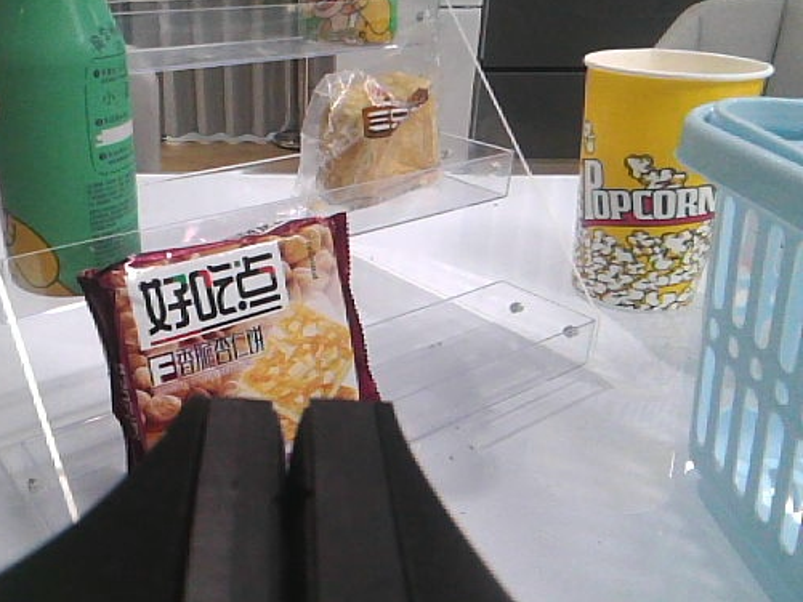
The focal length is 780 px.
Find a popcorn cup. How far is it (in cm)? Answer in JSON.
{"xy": [657, 176], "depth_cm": 54.2}
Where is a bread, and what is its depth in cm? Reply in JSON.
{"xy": [375, 127], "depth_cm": 45.5}
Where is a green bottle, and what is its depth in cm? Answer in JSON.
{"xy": [52, 104], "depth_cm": 34.3}
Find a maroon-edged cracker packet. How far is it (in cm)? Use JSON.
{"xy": [239, 332], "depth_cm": 37.0}
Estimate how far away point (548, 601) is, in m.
0.336
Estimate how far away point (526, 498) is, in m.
0.397
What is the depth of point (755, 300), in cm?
32.8
